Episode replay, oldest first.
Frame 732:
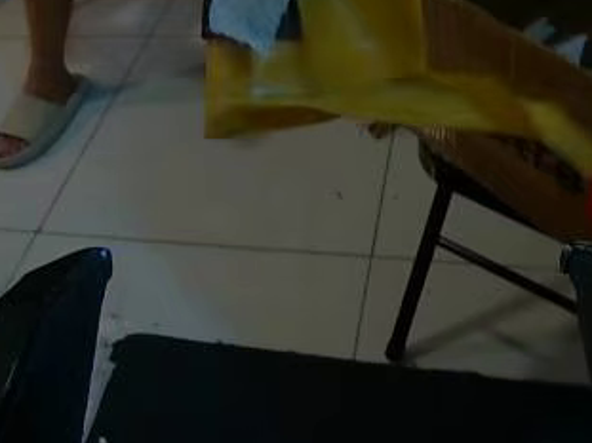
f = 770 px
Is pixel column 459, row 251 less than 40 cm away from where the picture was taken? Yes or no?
no

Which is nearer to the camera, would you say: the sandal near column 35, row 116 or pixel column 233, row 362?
pixel column 233, row 362

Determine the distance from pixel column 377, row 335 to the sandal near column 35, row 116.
71.3 cm

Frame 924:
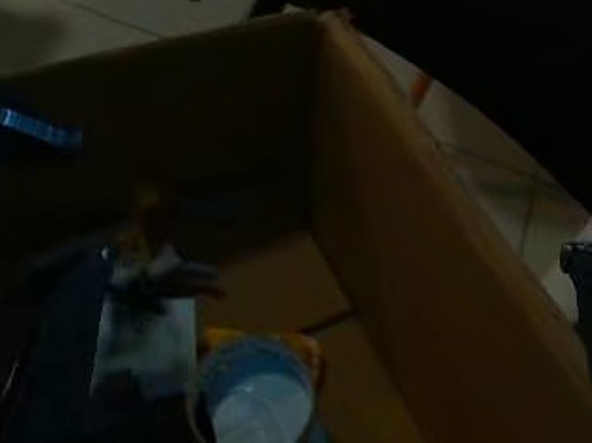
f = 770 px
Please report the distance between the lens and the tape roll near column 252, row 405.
45.9 cm

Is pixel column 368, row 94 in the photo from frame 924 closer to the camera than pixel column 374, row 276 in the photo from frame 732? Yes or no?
yes

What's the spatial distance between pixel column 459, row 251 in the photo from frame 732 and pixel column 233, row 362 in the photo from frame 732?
31.4 cm

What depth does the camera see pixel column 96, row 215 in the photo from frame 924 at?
54.0 cm

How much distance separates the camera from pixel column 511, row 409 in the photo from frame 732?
89.7 cm

